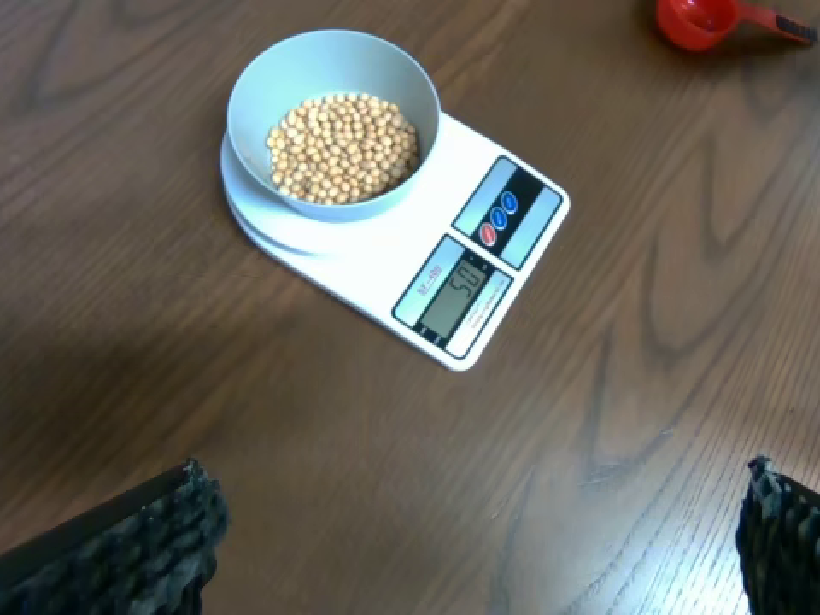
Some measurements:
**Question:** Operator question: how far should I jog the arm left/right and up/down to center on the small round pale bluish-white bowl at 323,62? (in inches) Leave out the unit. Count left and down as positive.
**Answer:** [+4.0, -2.3]

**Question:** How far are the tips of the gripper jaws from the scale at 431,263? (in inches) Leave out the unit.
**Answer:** 10.9

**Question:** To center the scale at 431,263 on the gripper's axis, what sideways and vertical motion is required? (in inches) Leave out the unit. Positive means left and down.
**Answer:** [+1.4, +2.4]

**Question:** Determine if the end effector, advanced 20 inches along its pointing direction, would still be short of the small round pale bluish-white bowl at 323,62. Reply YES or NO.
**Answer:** NO.

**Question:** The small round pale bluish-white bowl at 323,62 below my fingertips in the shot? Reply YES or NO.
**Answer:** NO.

